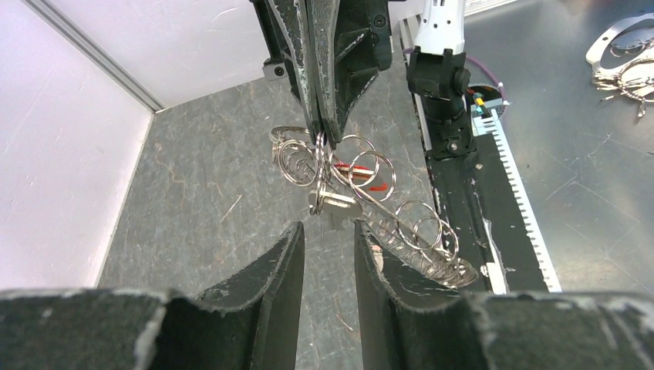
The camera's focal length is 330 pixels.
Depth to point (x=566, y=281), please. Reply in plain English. The range from the camera to point (x=566, y=281) is 16.6 inches.
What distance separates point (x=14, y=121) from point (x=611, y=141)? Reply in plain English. Going straight from point (x=14, y=121) to point (x=611, y=141) covers 41.0 inches.
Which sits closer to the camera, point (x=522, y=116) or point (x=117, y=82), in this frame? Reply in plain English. Checking point (x=522, y=116) against point (x=117, y=82), the one with less depth is point (x=522, y=116).
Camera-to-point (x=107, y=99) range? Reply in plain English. The estimated depth of point (x=107, y=99) from the camera is 33.2 inches.
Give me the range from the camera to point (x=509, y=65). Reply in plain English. The camera sees point (x=509, y=65) at a depth of 24.3 inches.
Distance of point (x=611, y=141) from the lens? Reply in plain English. The distance from the camera to point (x=611, y=141) is 19.2 inches.
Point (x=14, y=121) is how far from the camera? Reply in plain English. From the viewpoint of this photo, point (x=14, y=121) is 25.2 inches away.
